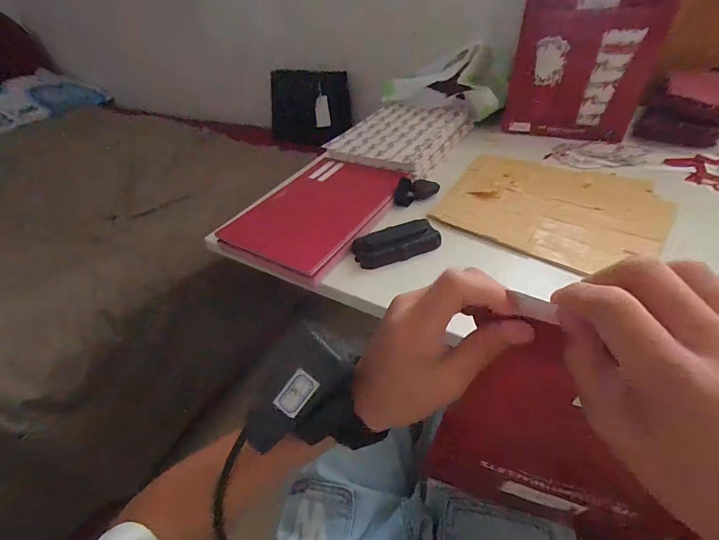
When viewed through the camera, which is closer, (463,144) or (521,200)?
(521,200)

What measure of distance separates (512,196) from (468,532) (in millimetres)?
399

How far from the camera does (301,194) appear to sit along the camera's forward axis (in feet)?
1.825

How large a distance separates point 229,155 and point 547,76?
69.0cm

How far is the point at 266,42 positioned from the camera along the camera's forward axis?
985mm

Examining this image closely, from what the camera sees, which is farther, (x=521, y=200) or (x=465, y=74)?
(x=465, y=74)

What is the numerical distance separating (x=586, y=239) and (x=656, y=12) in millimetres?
376

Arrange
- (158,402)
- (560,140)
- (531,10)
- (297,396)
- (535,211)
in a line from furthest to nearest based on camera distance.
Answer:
1. (158,402)
2. (560,140)
3. (531,10)
4. (535,211)
5. (297,396)

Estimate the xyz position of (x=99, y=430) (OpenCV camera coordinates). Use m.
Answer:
(-0.460, 0.284, 0.606)

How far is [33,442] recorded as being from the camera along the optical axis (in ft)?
1.720

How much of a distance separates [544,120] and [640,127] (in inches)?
5.95

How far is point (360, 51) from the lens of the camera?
1084 millimetres

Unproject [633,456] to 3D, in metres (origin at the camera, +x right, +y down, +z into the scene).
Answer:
(0.108, 0.073, 0.134)

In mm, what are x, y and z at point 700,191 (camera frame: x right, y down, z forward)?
(464, -107, 466)

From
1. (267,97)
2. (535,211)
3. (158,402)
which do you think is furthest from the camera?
(267,97)

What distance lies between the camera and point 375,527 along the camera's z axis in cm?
32.5

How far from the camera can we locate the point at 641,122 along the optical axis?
58.3 cm

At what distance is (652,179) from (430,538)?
552mm

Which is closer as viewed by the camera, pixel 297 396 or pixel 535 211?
pixel 297 396

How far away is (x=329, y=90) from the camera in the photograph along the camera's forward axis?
3.301 feet

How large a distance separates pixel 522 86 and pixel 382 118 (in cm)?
25.8

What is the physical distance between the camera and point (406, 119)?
674 millimetres

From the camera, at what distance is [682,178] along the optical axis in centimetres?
49.4
